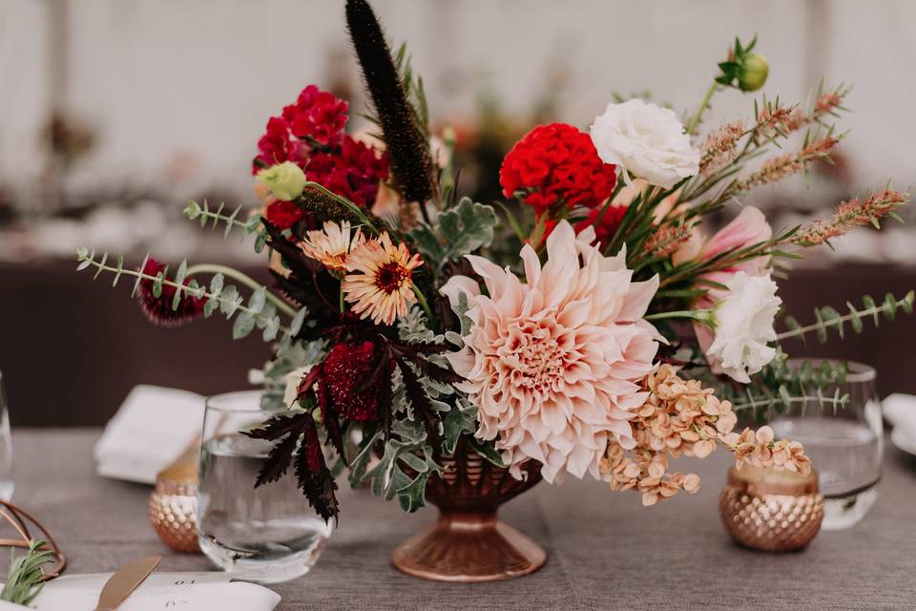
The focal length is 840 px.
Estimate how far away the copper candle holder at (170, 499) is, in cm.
75.4
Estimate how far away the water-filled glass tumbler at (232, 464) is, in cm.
67.8
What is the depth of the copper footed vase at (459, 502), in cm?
72.5
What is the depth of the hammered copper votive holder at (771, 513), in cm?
76.6
